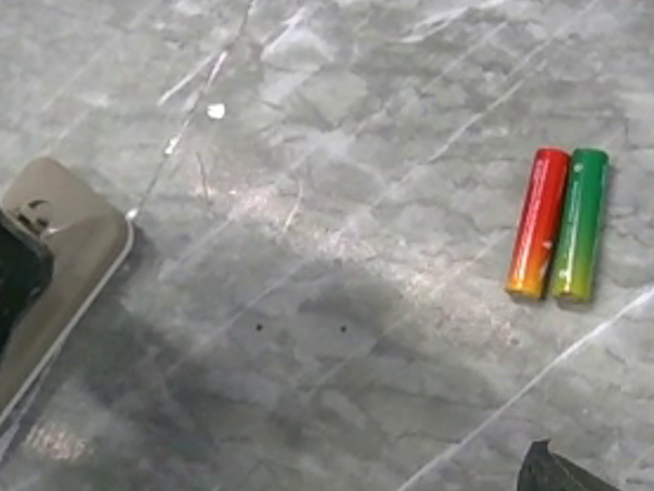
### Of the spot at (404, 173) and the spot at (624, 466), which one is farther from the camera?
The spot at (404, 173)

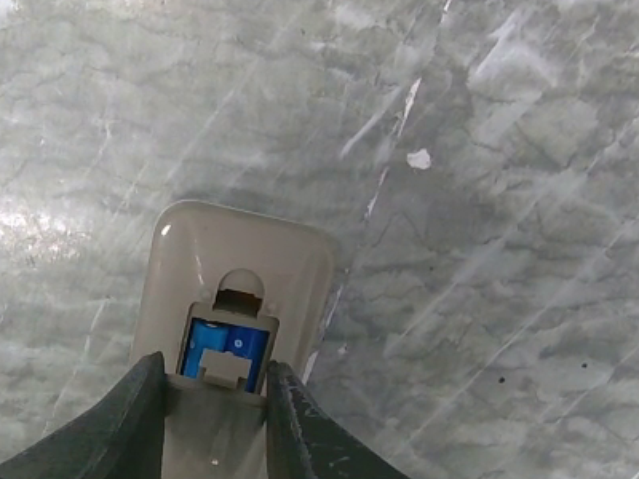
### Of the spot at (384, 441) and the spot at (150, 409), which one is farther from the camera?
The spot at (384, 441)

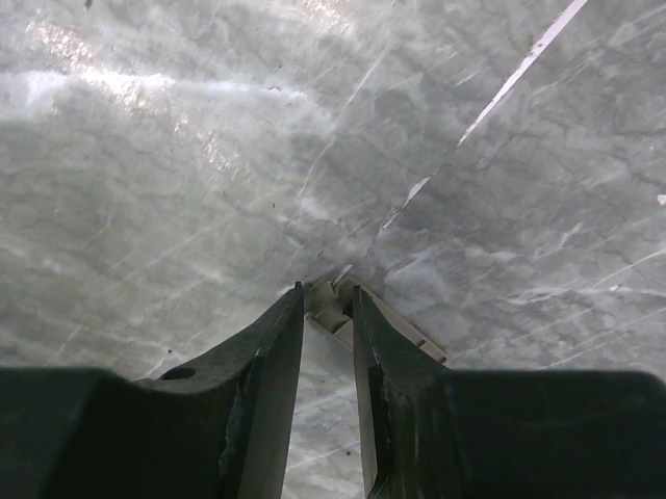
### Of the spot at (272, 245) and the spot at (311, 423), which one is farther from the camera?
The spot at (311, 423)

